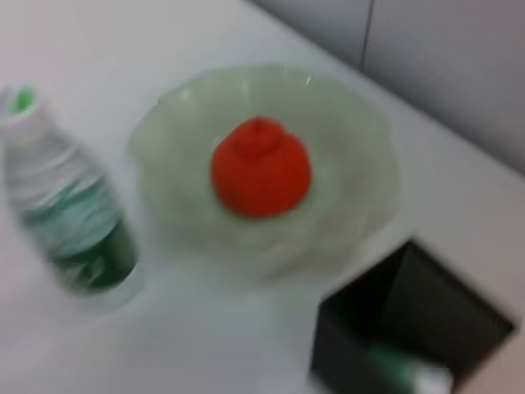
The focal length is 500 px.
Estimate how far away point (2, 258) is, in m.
0.400
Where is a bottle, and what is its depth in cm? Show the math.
Pixel: (61, 199)
Endpoints: (17, 216), (97, 165)
Apparent span = sqrt((97 - 17)^2 + (216 - 165)^2) = 95 px
Physical span: about 5.3 cm
Depth = focal length * physical span / apparent span = 500 * 5.3 / 95 = 27.9 cm
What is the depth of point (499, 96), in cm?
45.1
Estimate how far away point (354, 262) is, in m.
0.396
